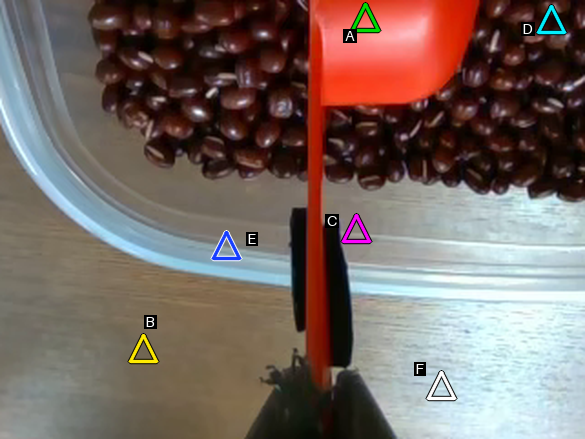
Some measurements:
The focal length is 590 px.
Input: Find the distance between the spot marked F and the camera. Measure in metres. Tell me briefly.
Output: I'd estimate 0.279m.
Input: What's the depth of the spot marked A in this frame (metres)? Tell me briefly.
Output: 0.091m from the camera.
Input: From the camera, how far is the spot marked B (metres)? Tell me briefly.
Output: The depth is 0.282m.
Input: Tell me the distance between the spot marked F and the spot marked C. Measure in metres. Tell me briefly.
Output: Around 0.105m, point to point.
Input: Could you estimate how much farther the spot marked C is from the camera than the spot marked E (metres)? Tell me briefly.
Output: Roughly 0.085m farther from the camera.
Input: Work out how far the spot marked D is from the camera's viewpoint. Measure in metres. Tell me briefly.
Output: 0.123m.
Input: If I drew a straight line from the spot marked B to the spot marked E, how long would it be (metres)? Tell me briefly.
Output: Approximately 0.165m.
